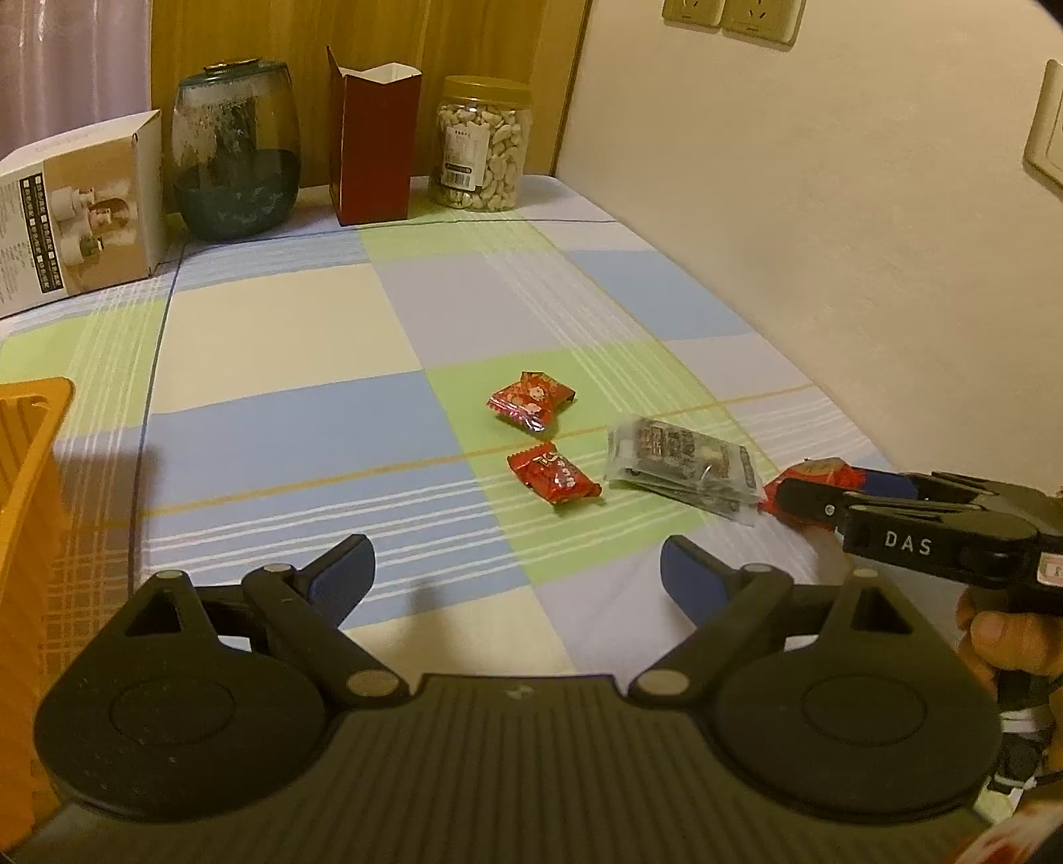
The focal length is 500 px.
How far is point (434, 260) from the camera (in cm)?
39.5
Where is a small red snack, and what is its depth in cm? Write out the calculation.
Location: (540, 466)
Endpoints: (538, 494), (567, 460)
Size in the image = √((567 − 538)² + (494 − 460)²) = 45 px
Actual size ≈ 2.1 cm
Depth = focal length × actual size / size in the image = 500 × 2.1 / 45 = 23.3 cm
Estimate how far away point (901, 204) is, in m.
0.25
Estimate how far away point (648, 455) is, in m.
0.24
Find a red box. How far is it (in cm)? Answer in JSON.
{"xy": [374, 103], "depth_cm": 35.1}
